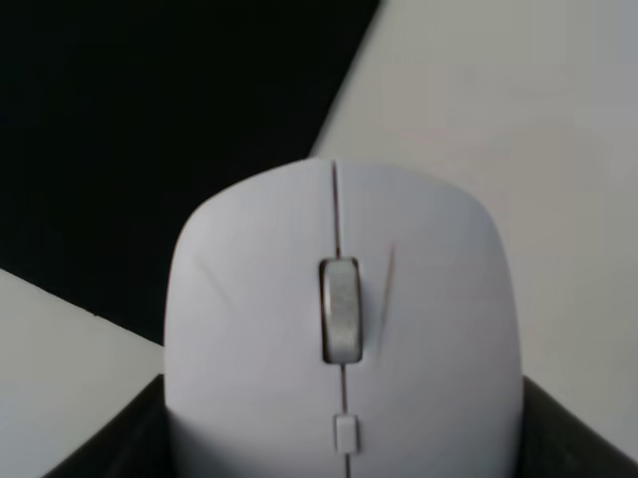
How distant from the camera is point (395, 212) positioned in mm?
92

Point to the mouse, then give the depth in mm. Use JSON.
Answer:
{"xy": [343, 319], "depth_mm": 88}

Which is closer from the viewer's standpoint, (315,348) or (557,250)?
(315,348)

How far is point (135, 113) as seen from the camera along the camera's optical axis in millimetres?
263

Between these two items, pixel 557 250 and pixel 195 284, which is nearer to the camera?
pixel 195 284

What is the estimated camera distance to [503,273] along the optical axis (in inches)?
3.72

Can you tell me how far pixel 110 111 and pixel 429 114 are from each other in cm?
13.7

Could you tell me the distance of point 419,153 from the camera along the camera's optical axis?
0.870 ft

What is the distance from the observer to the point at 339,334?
88 mm

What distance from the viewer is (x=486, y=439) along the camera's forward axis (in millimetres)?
89

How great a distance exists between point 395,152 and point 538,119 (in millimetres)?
62

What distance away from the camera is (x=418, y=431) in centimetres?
8.7

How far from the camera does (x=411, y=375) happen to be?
88 mm

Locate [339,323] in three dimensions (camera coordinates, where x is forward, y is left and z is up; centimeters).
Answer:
(8.8, -0.3, -1.2)

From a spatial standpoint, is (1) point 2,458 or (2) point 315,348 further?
(1) point 2,458

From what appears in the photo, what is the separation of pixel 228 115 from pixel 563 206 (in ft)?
0.49

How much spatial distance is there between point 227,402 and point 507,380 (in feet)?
0.14

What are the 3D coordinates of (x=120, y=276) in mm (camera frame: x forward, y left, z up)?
(282, 93, -17)
